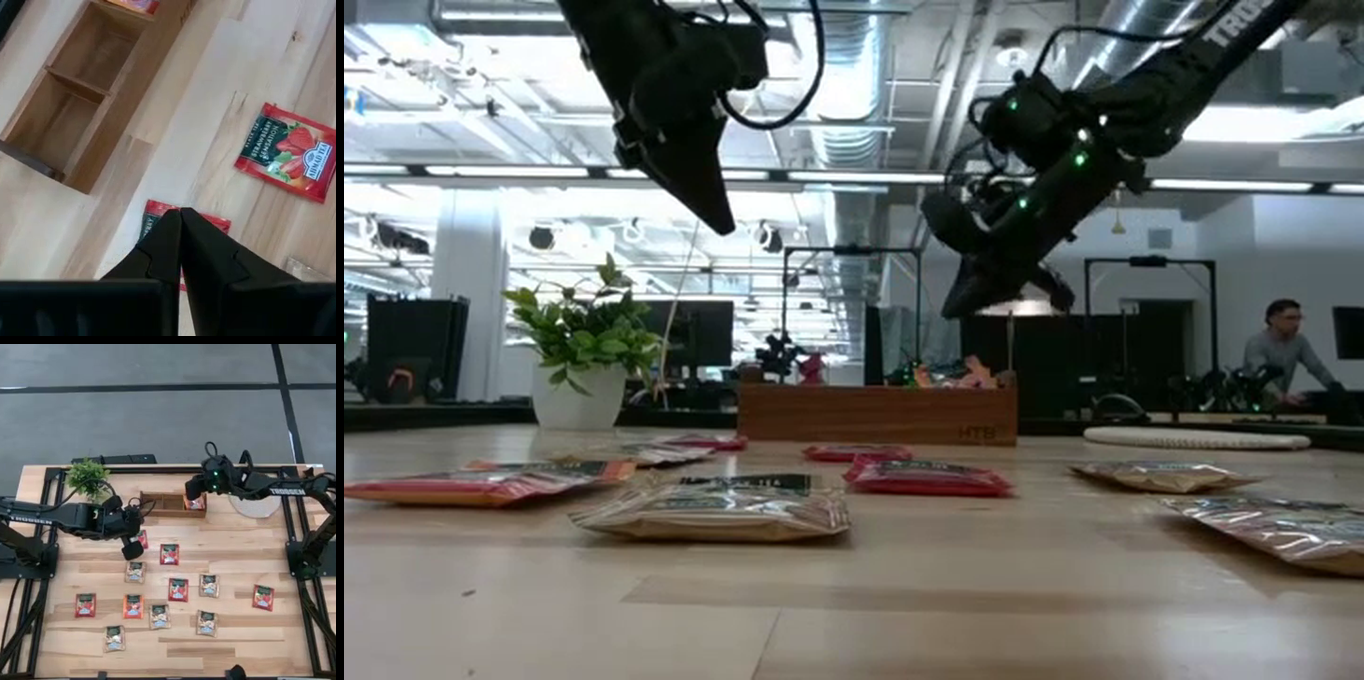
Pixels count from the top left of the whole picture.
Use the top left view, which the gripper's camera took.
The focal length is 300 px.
[INFO] Euclidean the point at (x=226, y=139)–the point at (x=13, y=149) (millimetres): 178
[INFO] extra camera distance the point at (x=283, y=68) compared to the point at (x=13, y=149) (millimetres): 55
[INFO] depth at the point at (x=219, y=313) (millimetres): 64
[INFO] camera depth of the point at (x=310, y=82) (millimetres): 276
